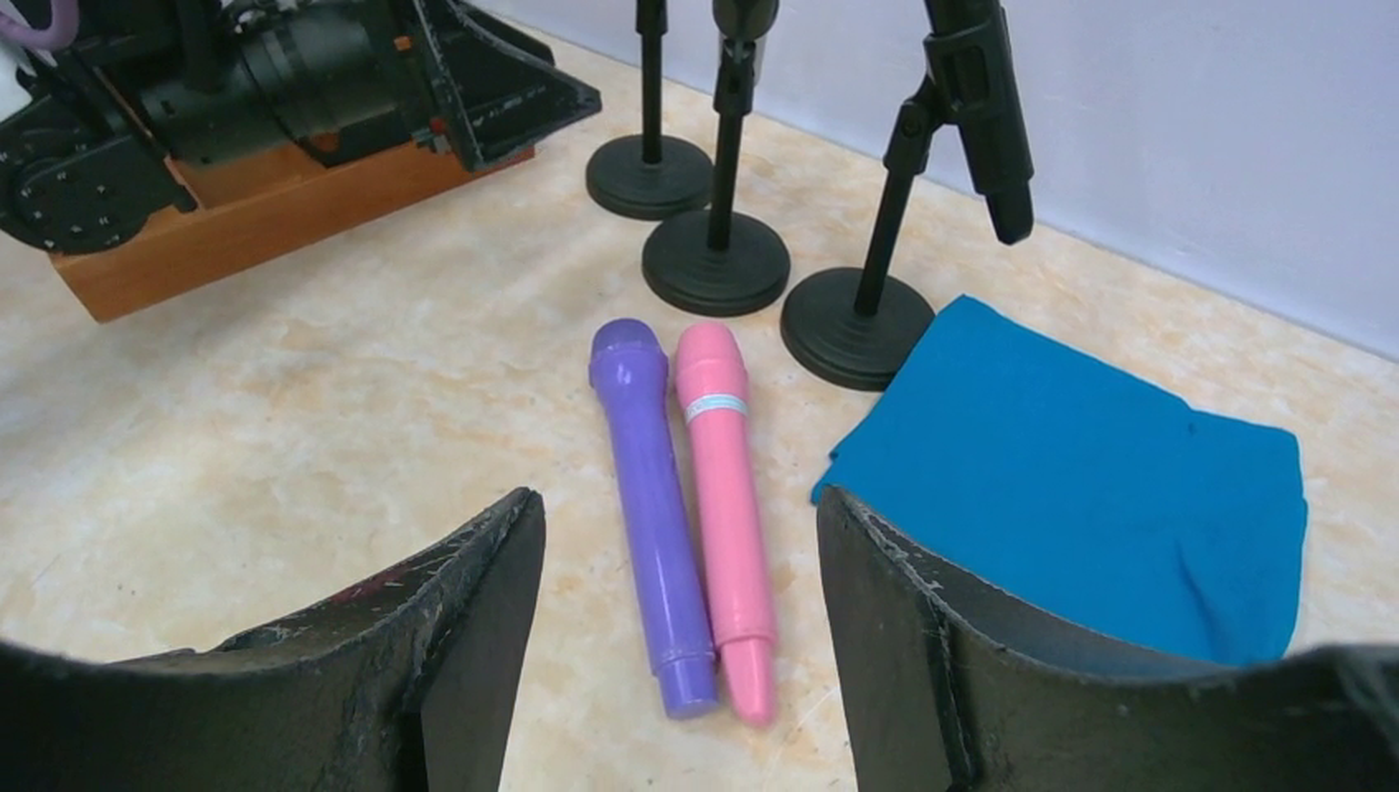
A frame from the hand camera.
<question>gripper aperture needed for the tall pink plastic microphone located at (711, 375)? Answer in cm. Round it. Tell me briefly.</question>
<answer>About 3 cm across.</answer>
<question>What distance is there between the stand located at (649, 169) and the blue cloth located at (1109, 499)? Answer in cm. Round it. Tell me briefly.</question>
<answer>I get 42 cm.</answer>
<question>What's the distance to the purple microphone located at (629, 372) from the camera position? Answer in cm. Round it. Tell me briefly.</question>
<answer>I'd say 42 cm.</answer>
